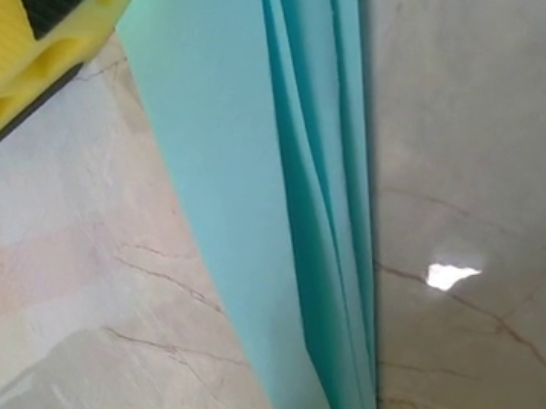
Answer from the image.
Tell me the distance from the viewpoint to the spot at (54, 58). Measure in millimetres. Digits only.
84
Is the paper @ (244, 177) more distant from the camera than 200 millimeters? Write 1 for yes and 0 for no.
0
